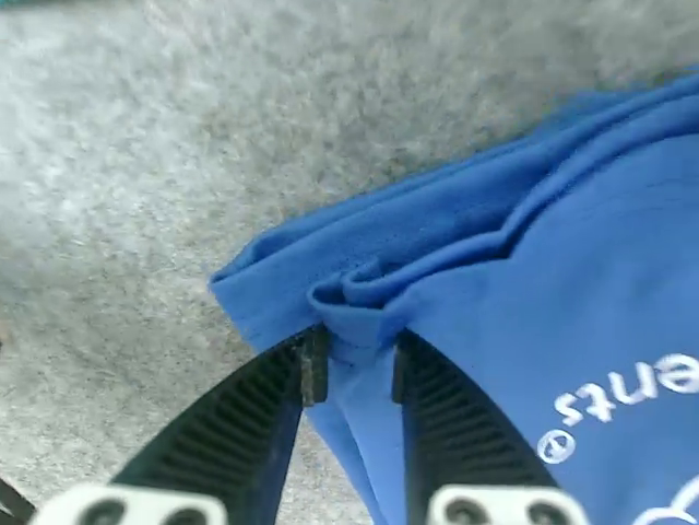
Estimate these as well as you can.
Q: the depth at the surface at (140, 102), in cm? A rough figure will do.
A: 13 centimeters or so.
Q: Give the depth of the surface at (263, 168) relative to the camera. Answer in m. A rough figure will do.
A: Close to 0.14 meters.
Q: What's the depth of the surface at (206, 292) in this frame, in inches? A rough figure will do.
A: Estimated at 6 inches.
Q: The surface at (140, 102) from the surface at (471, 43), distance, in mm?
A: Roughly 88 millimeters.
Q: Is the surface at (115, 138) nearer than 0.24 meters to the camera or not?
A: yes
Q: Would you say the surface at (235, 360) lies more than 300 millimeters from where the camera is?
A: no
